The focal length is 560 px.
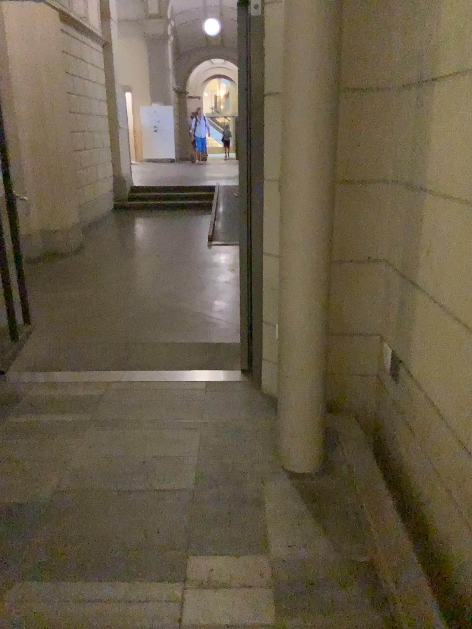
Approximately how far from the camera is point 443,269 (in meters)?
2.03

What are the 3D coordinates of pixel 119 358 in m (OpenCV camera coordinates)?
(-0.79, 0.30, 3.78)

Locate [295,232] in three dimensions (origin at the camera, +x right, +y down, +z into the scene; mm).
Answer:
(238, -326, 2217)

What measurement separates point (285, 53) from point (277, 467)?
1.90 meters

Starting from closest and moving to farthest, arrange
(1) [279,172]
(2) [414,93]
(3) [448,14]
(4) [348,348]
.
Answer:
(3) [448,14], (2) [414,93], (1) [279,172], (4) [348,348]

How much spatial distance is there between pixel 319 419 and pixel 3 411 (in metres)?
1.72

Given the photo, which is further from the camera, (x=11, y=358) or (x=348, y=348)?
(x=11, y=358)

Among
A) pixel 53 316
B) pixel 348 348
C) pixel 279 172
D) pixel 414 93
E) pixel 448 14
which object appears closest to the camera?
pixel 448 14

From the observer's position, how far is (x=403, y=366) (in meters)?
2.52

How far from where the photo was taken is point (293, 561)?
2019 mm

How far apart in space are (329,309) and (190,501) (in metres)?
1.25

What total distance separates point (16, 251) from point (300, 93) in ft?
7.90

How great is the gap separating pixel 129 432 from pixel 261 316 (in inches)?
38.0

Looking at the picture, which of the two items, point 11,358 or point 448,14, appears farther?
point 11,358

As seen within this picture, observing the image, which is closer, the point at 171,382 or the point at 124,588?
the point at 124,588

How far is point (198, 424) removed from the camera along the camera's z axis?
2.94 m

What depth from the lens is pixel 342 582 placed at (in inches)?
75.7

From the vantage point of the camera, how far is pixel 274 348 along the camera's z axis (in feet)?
10.0

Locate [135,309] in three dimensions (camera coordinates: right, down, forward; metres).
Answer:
(-0.86, -0.05, 4.73)

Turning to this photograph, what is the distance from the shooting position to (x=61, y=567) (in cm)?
199

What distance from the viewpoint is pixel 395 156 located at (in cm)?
251

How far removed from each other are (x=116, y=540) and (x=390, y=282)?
1645mm

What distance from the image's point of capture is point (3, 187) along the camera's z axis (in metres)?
3.66
